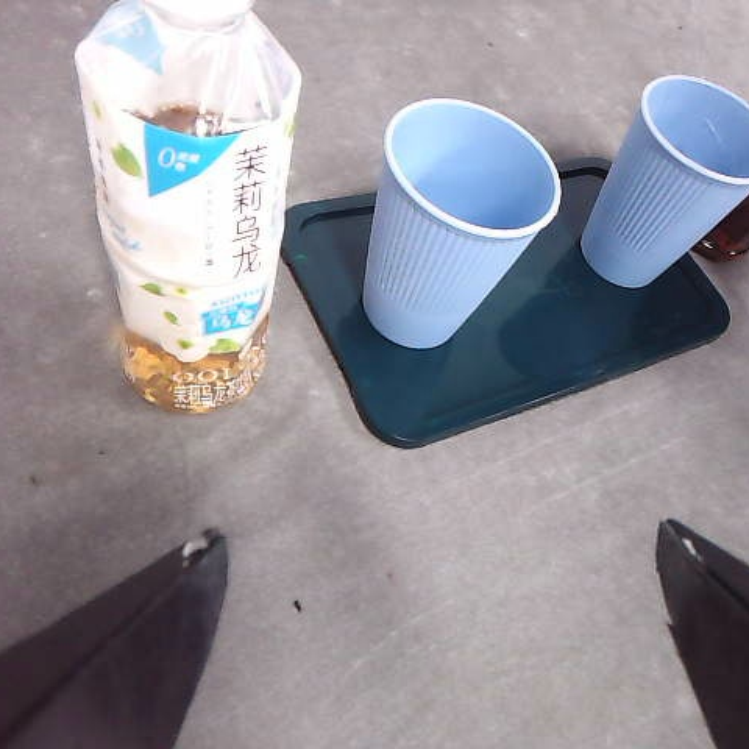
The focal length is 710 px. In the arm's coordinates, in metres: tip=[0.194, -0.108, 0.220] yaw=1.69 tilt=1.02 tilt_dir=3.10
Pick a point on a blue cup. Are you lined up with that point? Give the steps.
Blue cup: pixel (653, 194)
Spot straight below the gripper: (323, 746)
Gap right in the image ≈ 0.145 m
Gap up in the image ≈ 0.265 m
Image right, in the arm's axes = (cos(yaw), sin(yaw)) = (cos(1.69), sin(1.69)) = (-0.119, 0.993)
Image up, in the arm's axes = (-sin(yaw), cos(yaw)) = (-0.993, -0.119)
Move = gap right × image right + gap up × image up = 0.145 × (-0.119, 0.993) + 0.265 × (-0.993, -0.119) = (-0.280, 0.112) m
Goal = tip + move = (0.194, -0.108) + (-0.280, 0.112) = (-0.086, 0.004) m
Length of the move = √((-0.280)² + 0.112²) = 0.302 m
Lined up (within 0.02 m)? 0.302 ≥ 0.02, so no
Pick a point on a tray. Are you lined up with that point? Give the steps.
Tray: pixel (554, 331)
Spot straight below the gripper: (323, 746)
Gap right in the image ≈ 0.113 m
Gap up in the image ≈ 0.223 m
Image right, in the arm's axes = (cos(yaw), sin(yaw)) = (cos(1.69), sin(1.69)) = (-0.119, 0.993)
Image up, in the arm's axes = (-sin(yaw), cos(yaw)) = (-0.993, -0.119)
Move = gap right × image right + gap up × image up = 0.113 × (-0.119, 0.993) + 0.223 × (-0.993, -0.119) = (-0.235, 0.086) m
Goal = tip + move = (0.194, -0.108) + (-0.235, 0.086) = (-0.041, -0.022) m
Length of the move = √((-0.235)² + 0.086²) = 0.250 m
Lined up (within 0.02 m)? 0.250 ≥ 0.02, so no
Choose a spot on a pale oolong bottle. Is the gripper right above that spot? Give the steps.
Pale oolong bottle: pixel (191, 86)
Spot straight below the gripper: (323, 746)
Gap right in the image ≈ -0.071 m
Gap up in the image ≈ 0.134 m
Image right, in the arm's axes = (cos(yaw), sin(yaw)) = (cos(1.69), sin(1.69)) = (-0.119, 0.993)
Image up, in the arm's axes = (-sin(yaw), cos(yaw)) = (-0.993, -0.119)
Move = gap right × image right + gap up × image up = -0.071 × (-0.119, 0.993) + 0.134 × (-0.993, -0.119) = (-0.125, -0.086) m
Goal = tip + move = (0.194, -0.108) + (-0.125, -0.086) = (0.069, -0.194) m
Length of the move = √((-0.125)² + (-0.086)²) = 0.152 m
Lined up (within 0.02 m)? 0.152 ≥ 0.02, so no
